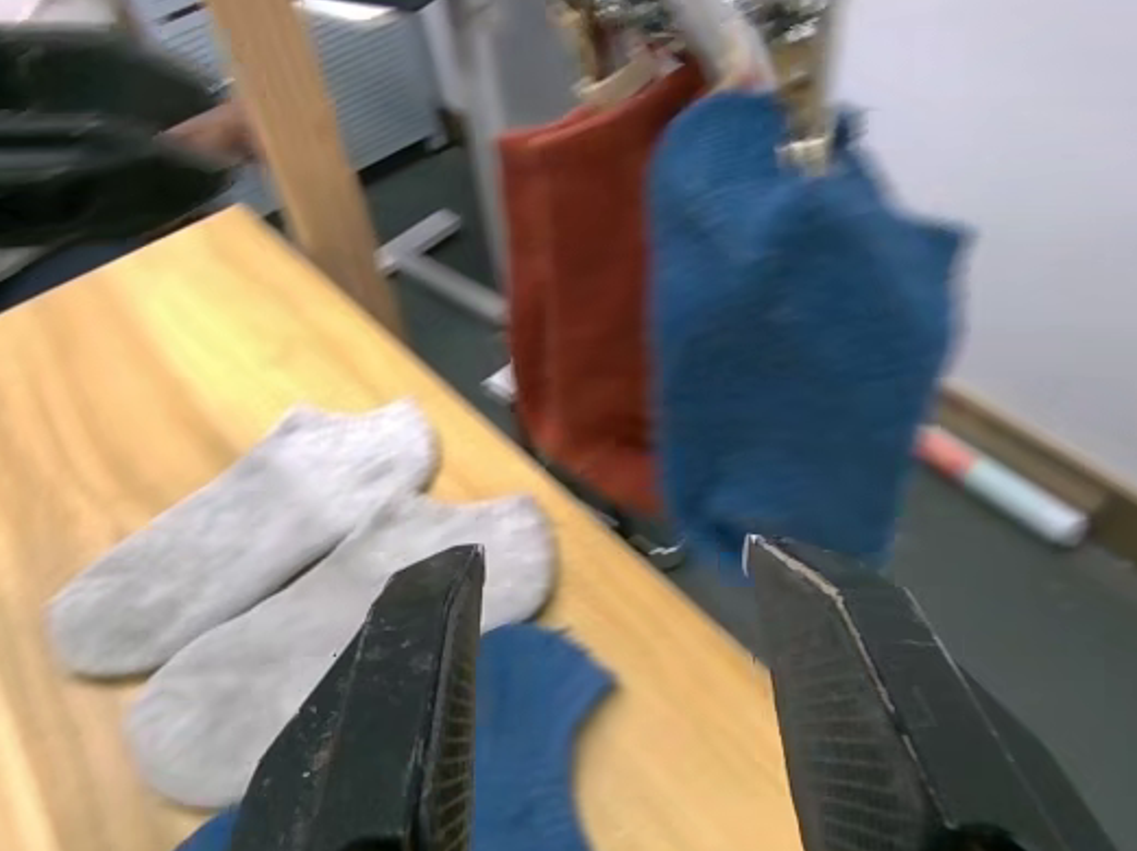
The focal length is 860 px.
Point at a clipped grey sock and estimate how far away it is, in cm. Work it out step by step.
Pixel: (223, 548)
Edges: (60, 656), (416, 407)
Size in pixels = √((416 - 60)² + (656 - 407)²) = 434 px
Physical size ≈ 19.2 cm
Distance from the camera = focal length · physical size / size in pixels = 860 · 19.2 / 434 = 38.0 cm
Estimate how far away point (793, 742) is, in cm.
8.9
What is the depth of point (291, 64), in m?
0.49
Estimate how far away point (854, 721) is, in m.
0.07
